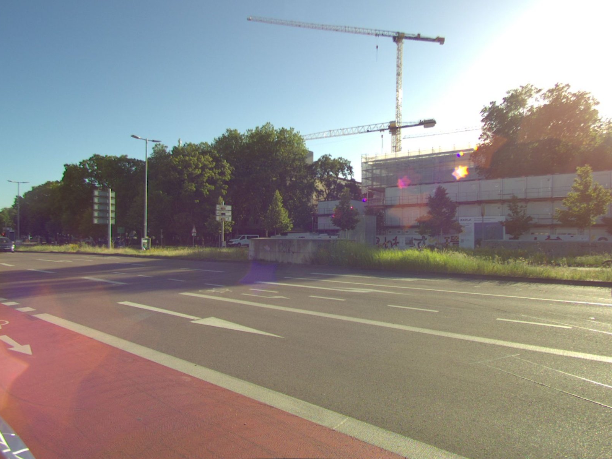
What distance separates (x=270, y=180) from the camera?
237 feet

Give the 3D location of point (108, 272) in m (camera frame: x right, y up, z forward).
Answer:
(-8.28, -1.75, 15.66)

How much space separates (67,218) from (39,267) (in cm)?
6632

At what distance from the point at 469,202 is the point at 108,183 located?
6388 centimetres

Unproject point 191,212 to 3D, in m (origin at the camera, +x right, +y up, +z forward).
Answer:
(-19.12, 2.73, 62.81)

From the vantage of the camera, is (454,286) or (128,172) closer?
(454,286)

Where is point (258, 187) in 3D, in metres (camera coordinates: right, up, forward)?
(-9.16, 7.77, 73.17)

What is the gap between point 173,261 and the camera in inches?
829

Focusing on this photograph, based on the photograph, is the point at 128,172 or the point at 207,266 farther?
the point at 128,172

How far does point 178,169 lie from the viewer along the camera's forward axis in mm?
58904

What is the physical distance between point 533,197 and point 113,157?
7122 cm

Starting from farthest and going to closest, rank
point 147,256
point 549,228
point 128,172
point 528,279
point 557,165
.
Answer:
1. point 128,172
2. point 557,165
3. point 549,228
4. point 147,256
5. point 528,279

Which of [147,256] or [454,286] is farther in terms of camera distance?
[147,256]

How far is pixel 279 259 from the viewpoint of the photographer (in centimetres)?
1735

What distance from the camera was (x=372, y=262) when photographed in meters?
14.4

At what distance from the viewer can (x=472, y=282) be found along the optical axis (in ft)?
36.5

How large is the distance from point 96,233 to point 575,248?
71495mm

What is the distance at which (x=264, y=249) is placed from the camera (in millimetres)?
17971

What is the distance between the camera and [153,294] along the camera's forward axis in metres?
9.57

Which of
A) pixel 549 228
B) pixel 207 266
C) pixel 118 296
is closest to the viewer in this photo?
pixel 118 296

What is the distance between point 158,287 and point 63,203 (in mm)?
81172

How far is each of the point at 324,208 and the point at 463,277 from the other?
6151cm

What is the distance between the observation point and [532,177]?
4393 centimetres
